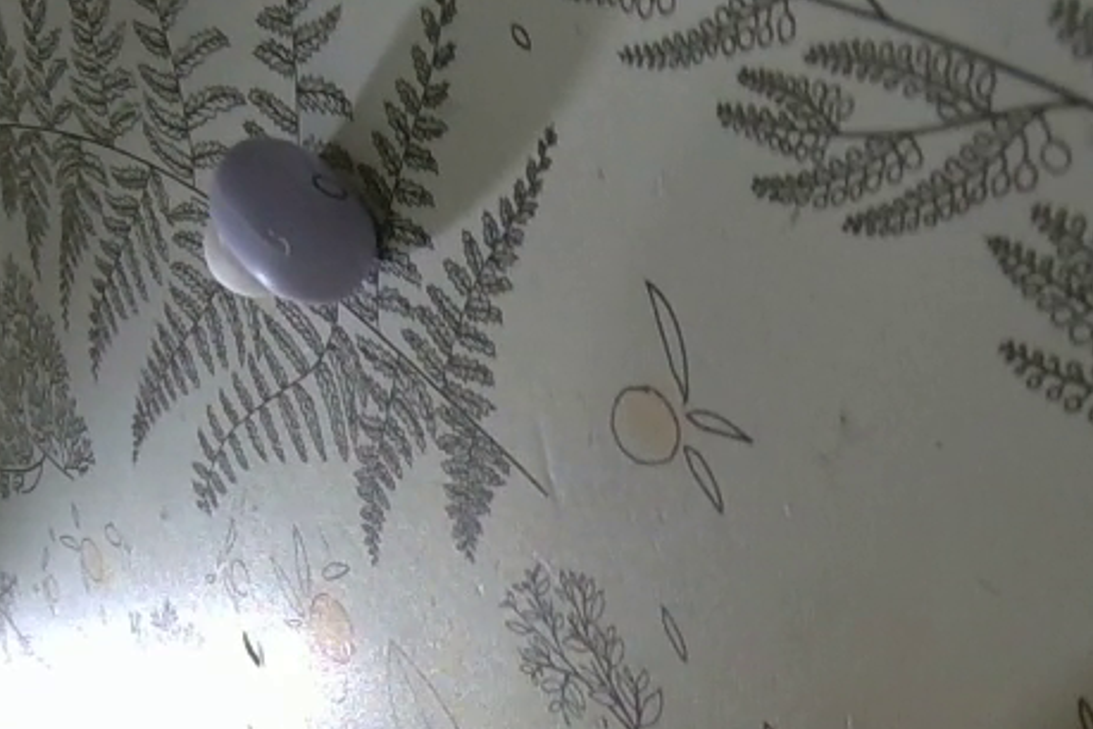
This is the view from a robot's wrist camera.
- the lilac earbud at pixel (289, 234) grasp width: 0.7 inches
